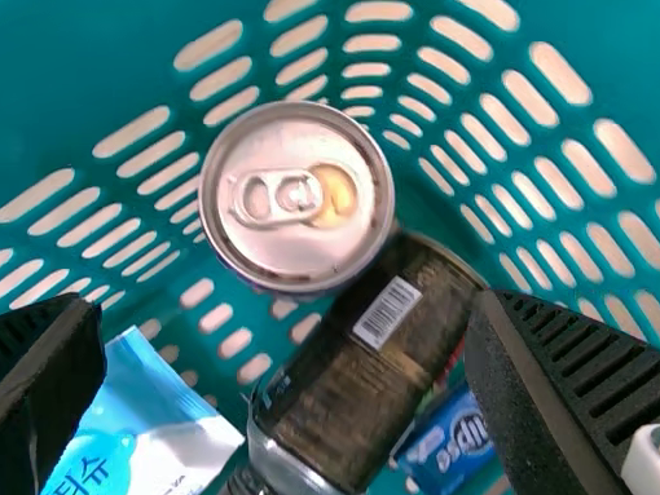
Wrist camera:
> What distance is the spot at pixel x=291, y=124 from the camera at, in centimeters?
I'd say 14.4 centimeters.
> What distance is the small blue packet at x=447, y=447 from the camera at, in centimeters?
I'd say 26.5 centimeters.
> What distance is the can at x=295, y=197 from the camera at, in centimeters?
I'd say 14.2 centimeters.
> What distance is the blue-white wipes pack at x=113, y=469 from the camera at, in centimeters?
I'd say 22.0 centimeters.
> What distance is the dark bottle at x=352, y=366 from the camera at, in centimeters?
I'd say 22.3 centimeters.
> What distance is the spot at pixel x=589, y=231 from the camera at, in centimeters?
I'd say 20.9 centimeters.
